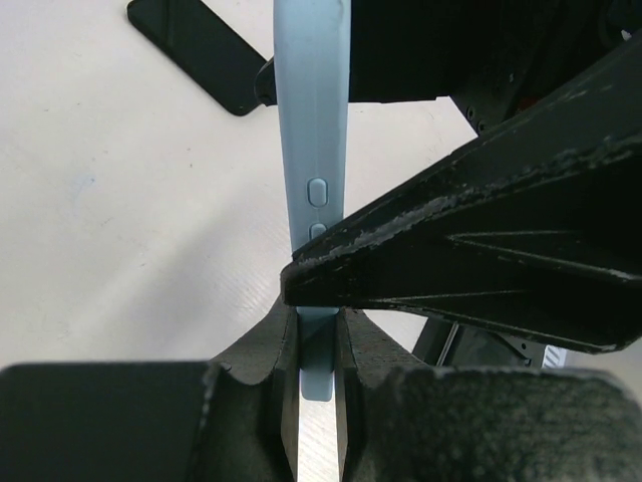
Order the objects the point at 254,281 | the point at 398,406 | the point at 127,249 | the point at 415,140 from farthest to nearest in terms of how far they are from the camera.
the point at 415,140
the point at 254,281
the point at 127,249
the point at 398,406

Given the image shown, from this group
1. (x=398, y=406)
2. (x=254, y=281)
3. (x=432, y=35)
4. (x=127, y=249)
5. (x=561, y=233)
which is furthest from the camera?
(x=254, y=281)

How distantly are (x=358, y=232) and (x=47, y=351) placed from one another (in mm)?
262

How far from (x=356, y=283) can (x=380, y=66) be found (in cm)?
10.3

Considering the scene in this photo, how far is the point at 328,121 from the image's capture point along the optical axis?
2.82 inches

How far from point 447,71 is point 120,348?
0.262 metres

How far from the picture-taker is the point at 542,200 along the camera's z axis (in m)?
0.071

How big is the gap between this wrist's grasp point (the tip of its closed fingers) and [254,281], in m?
0.187

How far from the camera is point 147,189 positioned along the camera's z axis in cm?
32.1

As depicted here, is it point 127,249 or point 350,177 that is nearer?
point 127,249

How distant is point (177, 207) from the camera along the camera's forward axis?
32.5 cm

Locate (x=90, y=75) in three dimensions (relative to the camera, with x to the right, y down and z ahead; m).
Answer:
(-0.202, -0.149, 0.338)

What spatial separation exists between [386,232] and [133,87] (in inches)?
14.06

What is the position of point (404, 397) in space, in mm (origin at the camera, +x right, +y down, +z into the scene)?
(8, 14, 37)

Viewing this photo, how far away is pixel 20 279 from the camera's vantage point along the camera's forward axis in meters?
0.262

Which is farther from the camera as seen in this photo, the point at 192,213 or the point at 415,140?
the point at 415,140

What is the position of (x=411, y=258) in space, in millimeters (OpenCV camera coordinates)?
(19, 2, 83)

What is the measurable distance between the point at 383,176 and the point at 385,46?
28.8cm

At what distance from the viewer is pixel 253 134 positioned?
15.15 inches

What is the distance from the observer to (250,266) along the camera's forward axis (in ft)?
1.086

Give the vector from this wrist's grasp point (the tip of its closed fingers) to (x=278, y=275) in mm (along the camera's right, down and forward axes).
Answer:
(-37, 7, 188)

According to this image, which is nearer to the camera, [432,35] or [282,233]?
[432,35]

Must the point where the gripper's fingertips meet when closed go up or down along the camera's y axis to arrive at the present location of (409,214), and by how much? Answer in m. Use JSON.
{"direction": "up", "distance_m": 0.024}

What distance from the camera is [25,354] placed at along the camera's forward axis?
0.248m

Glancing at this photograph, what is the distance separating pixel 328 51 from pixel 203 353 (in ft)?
0.874

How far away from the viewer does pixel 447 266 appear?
86mm

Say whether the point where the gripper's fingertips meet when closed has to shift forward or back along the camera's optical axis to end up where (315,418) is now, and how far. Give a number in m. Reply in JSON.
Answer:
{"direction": "forward", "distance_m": 0.155}
